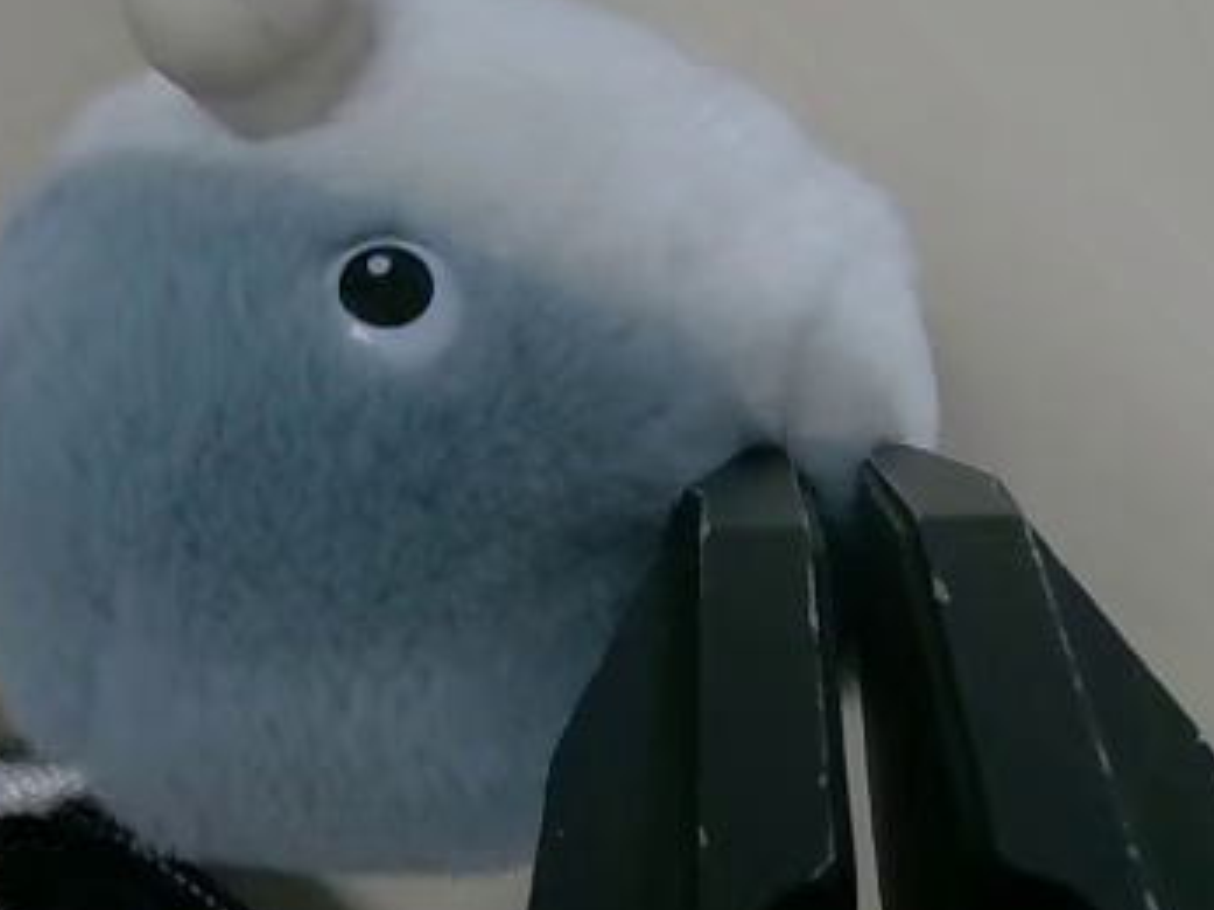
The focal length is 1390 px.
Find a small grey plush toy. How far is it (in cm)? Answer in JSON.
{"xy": [362, 558], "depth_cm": 9.7}
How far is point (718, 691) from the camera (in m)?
0.07
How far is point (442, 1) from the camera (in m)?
0.11
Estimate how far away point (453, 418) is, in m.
0.10
